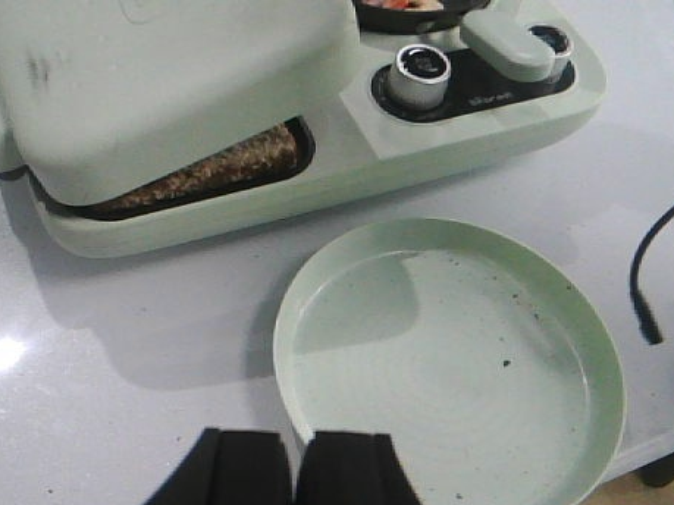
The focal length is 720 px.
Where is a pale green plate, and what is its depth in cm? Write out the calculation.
Pixel: (432, 333)
Endpoints: (301, 270), (606, 467)
Apparent size = √((606 − 301)² + (467 − 270)²) = 363 px
Real size ≈ 18.2 cm
Distance from the camera = focal length × real size / apparent size = 720 × 18.2 / 363 = 36.1 cm
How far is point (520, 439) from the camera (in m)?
0.368
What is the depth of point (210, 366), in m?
0.377
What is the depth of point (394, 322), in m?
0.396
